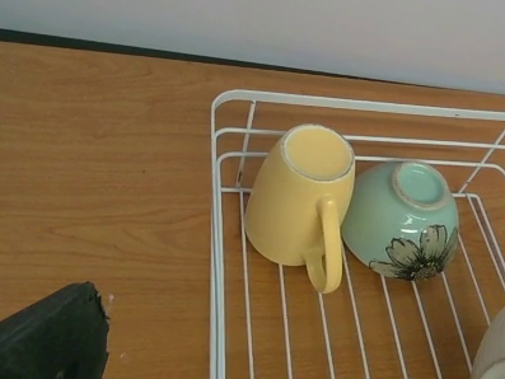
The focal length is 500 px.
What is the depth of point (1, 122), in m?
0.429
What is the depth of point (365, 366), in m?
0.394
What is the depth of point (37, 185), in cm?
40.7
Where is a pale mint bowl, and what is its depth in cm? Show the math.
Location: (400, 227)
Edges: (387, 276), (421, 163)
Apparent span = √((421 − 387)² + (276 − 163)²) = 118 px
Physical span ≈ 10.4 cm
Distance from the camera = focal length × physical span / apparent span = 500 × 10.4 / 118 = 44.1 cm
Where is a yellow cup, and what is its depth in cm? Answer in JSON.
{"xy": [303, 185], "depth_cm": 35.5}
